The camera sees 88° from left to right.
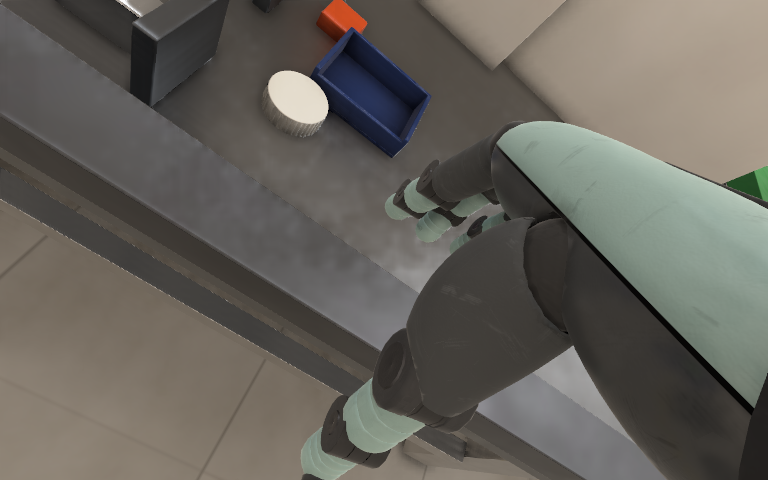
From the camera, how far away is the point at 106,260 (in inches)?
29.43

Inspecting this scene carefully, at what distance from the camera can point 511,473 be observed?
94.8 cm

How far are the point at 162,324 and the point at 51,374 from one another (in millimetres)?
227

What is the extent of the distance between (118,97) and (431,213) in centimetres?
25.3

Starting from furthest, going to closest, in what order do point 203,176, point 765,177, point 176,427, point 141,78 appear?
point 765,177 → point 176,427 → point 141,78 → point 203,176

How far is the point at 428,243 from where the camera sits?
1.544ft

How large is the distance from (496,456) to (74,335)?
99.5cm

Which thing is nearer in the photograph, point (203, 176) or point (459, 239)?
point (459, 239)

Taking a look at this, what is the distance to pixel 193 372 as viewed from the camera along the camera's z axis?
998 mm

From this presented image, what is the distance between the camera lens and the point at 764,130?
668mm

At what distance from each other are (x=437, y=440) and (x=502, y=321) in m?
1.013

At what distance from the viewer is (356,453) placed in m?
0.115

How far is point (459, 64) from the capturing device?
655 millimetres

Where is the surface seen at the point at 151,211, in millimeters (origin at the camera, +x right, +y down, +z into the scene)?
(-162, -20, 278)

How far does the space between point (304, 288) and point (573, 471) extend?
320 millimetres

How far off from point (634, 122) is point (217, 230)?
75.7cm

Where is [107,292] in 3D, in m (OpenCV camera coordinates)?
(-0.668, 0.127, 0.966)

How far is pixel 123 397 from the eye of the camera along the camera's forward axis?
0.908m

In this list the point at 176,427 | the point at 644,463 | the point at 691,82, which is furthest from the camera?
the point at 176,427

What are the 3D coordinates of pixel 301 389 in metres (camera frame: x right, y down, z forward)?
(-0.231, 0.419, 1.119)

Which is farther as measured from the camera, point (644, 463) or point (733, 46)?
point (733, 46)

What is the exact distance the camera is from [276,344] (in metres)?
0.851

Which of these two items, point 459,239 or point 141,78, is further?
point 141,78
